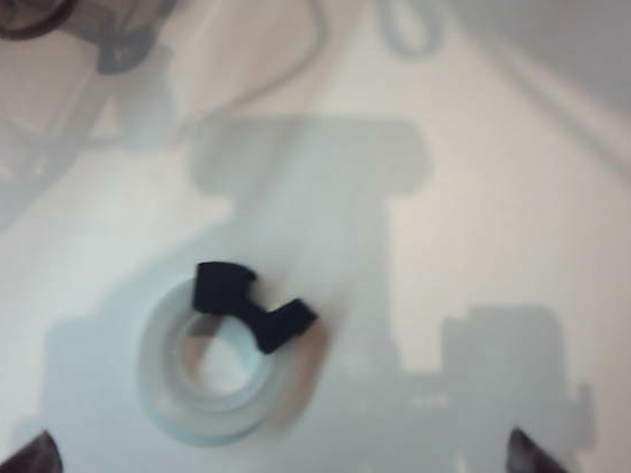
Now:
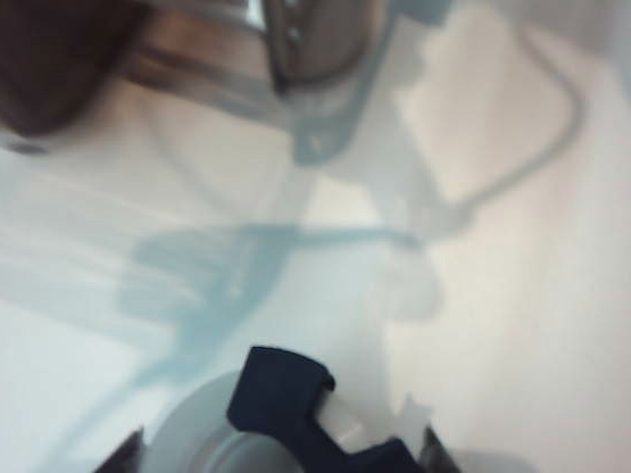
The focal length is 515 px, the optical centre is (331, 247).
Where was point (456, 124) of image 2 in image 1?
[234, 47]
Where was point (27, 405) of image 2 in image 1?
out of view
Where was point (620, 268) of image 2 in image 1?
[333, 173]
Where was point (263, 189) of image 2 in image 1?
[69, 91]
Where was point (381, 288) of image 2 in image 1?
[150, 175]
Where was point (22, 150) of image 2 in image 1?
out of view
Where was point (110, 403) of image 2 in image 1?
out of view
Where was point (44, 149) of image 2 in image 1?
out of view
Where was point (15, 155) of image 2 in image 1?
out of view
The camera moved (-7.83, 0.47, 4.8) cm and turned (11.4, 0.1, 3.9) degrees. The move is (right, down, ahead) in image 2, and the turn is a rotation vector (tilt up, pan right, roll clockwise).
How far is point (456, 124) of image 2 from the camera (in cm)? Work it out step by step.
Same point in image 1: (234, 47)
Lens distortion: small
Corrected for the turn = (234, 47) rotated by (-11.4, -0.1, -3.9) degrees = (229, 164)
Disparity in x = 229 - 456 = -227 px
Pixels from centre = 229 - 331 = -102 px
Depth = (focal length * move right - pixels from centre * move ahead) / disparity = (515 * (-7.83) - (-102) * 4.8) / (-227) = (-4032.45 - (-489.6)) / (-227) = -3542.85 / (-227) = 15.6 cm
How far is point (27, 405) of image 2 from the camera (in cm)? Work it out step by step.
Same point in image 1: out of view, so can't triangulate
Estimated depth ≈ 12.4 cm
